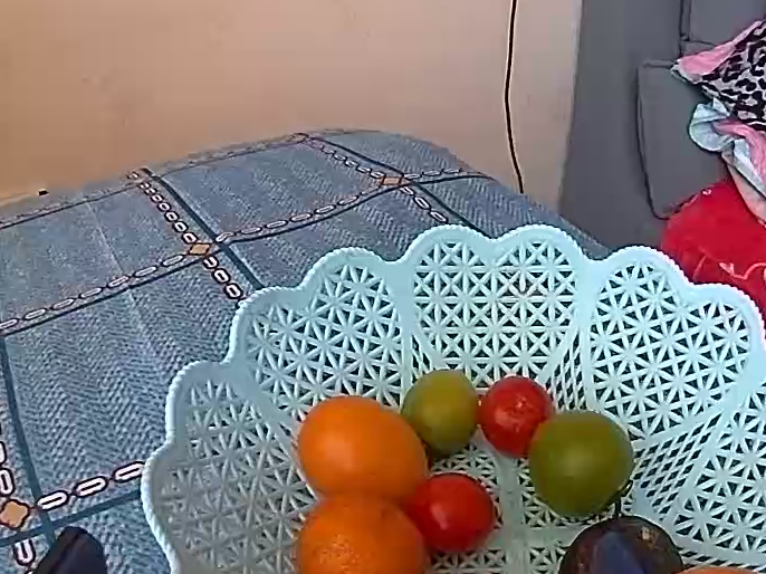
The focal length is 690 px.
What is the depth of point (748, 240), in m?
1.158
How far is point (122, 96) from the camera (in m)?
1.004
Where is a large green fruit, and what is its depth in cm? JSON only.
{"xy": [583, 459], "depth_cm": 20.4}
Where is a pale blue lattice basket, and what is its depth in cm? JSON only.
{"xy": [750, 465], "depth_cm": 20.3}
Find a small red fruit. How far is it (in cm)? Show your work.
Location: (452, 515)
Edges: (430, 477), (476, 546)
Size in pixels = √((476 - 430)² + (546 - 477)²) = 83 px
Physical size ≈ 2.6 cm
Distance = focal length · physical size / size in pixels = 690 · 2.6 / 83 = 21.6 cm
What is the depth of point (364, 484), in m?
0.208
